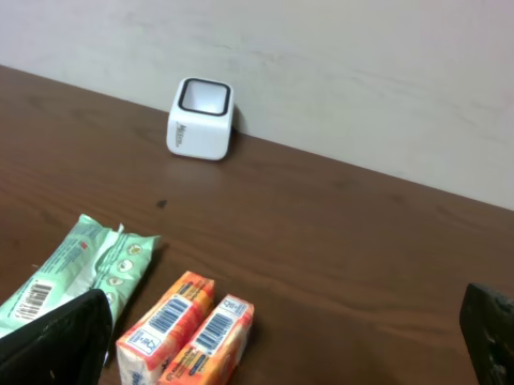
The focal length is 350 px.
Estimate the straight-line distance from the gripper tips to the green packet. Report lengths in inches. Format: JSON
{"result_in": 9.5}
